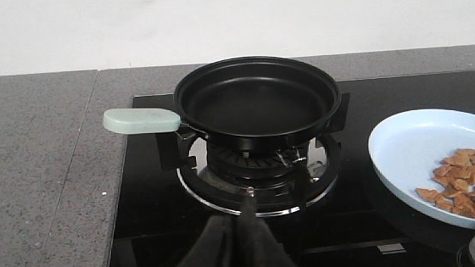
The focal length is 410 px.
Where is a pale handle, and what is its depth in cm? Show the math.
Location: (135, 120)
Endpoints: (103, 121), (180, 121)
Size in the image = 180 − 103 = 77 px
Real size ≈ 6.1 cm
Distance from the camera = focal length × real size / size in the image = 410 × 6.1 / 77 = 32.5 cm
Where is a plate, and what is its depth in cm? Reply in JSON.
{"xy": [408, 143], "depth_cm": 47.7}
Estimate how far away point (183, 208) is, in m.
0.408
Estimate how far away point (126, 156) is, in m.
0.476
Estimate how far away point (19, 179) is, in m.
0.451
